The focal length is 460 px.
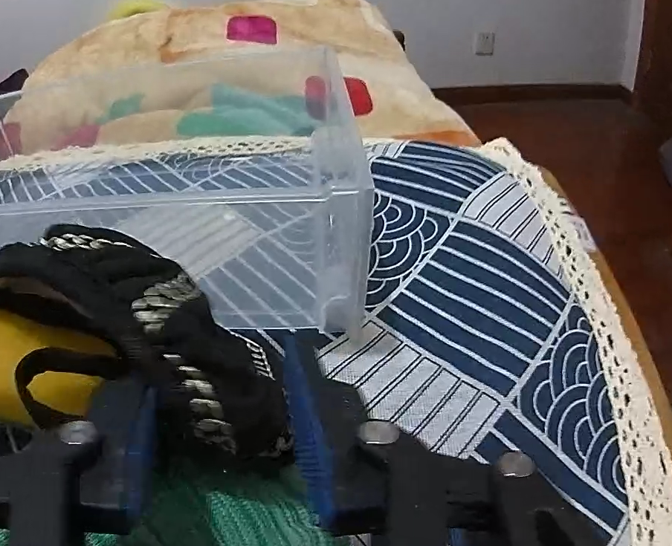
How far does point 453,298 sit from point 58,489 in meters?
0.178

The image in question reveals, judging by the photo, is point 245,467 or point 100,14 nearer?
point 245,467

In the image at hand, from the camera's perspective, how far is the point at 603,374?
174 millimetres

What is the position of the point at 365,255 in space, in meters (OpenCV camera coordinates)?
(0.010, -0.006, 0.161)

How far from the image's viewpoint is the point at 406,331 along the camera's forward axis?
0.643 feet

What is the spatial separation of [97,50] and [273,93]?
23.33 inches

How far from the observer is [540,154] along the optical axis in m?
1.488

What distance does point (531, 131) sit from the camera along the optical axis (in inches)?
63.48

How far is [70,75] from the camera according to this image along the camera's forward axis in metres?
0.632

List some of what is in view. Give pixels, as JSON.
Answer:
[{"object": "black chain-trimmed cloth", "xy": [154, 308]}, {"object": "clear plastic bin", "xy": [162, 219]}]

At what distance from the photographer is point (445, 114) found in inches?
20.12

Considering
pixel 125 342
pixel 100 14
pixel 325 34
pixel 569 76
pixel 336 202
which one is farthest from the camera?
pixel 569 76

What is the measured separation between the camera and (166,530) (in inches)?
3.81

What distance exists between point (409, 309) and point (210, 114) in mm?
183

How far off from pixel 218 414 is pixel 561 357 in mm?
146

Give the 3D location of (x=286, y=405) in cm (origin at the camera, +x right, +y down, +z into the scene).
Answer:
(-1.1, 3.1, 10.5)

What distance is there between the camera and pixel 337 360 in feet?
0.603

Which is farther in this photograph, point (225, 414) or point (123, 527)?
point (225, 414)
